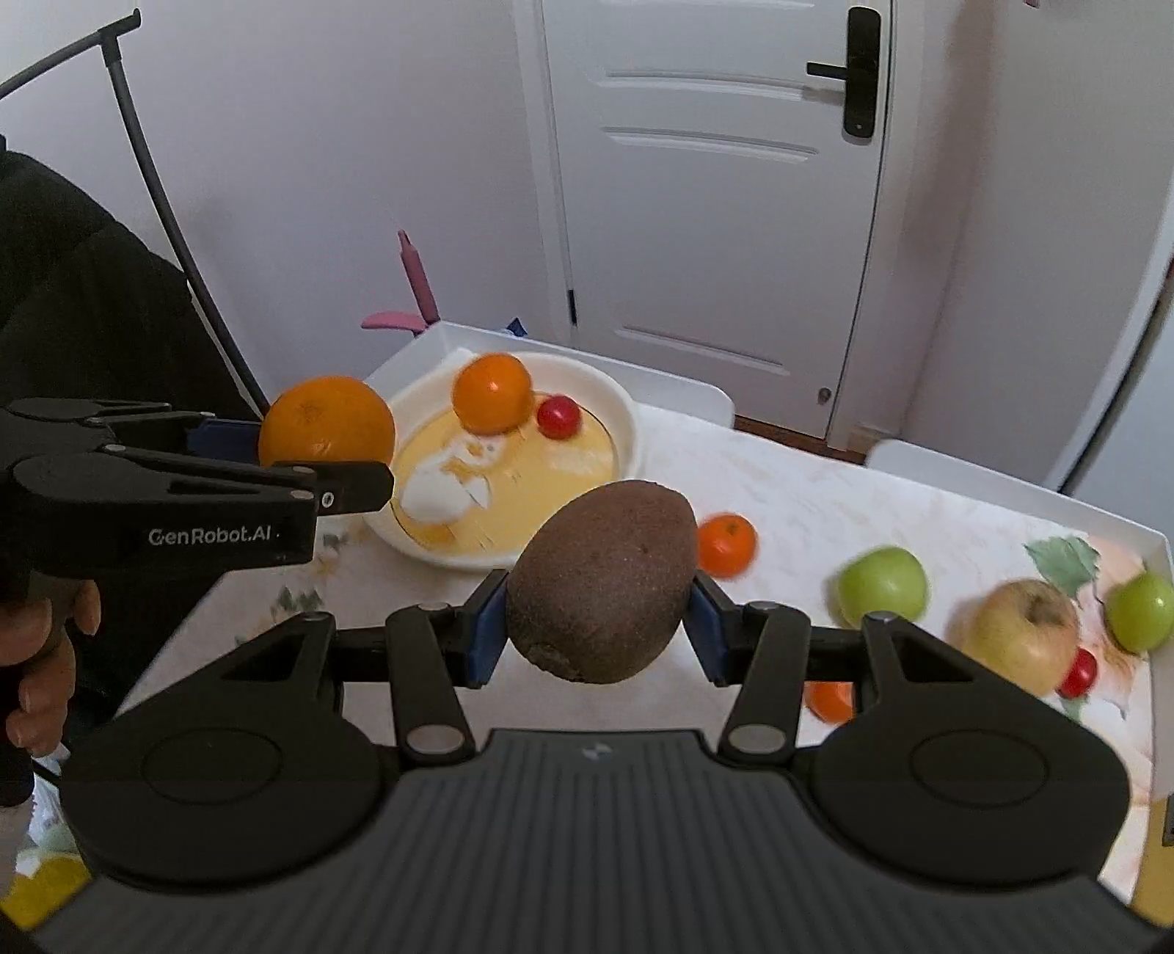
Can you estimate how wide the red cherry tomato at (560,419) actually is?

About 1.3 inches.

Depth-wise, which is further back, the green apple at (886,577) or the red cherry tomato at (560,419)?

The red cherry tomato.

